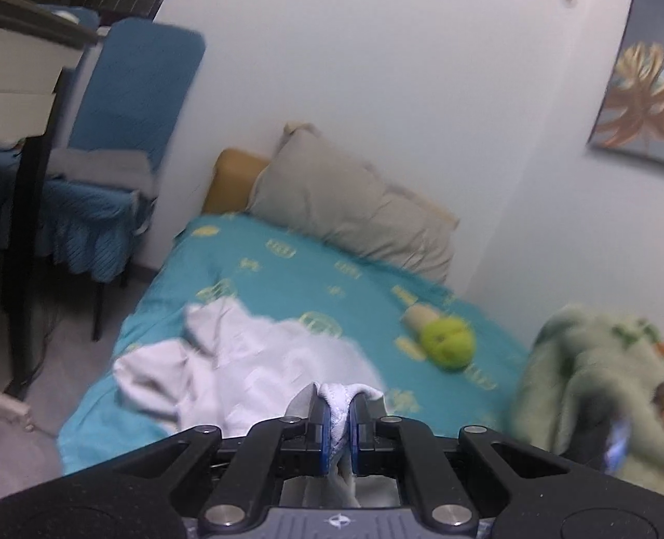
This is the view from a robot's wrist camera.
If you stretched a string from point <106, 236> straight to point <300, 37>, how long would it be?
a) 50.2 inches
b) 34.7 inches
b
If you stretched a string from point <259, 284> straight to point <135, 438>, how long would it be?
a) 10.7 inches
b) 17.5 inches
b
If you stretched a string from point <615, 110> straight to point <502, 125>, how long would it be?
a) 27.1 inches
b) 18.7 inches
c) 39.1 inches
b
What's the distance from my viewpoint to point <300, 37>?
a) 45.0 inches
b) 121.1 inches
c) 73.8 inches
a
